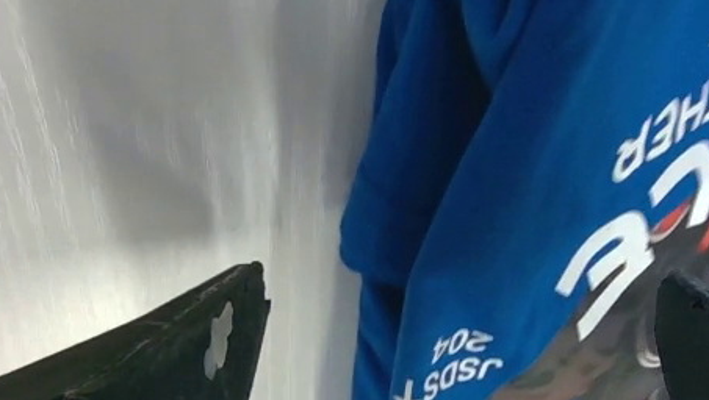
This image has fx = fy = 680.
How far apart, point to point, are the point at (x=655, y=360) and the point at (x=74, y=36)? Measure in mm. Roughly 174 mm.
camera to the point at (x=529, y=196) distance pls
Measure in mm. Roughly 141 mm.
Estimate how far from the lens the point at (x=426, y=86) is. Measure in mm. Roughly 145 mm.
Looking at this photo, what's the depth of the point at (x=547, y=299)? Measure in mm. Roughly 158 mm.
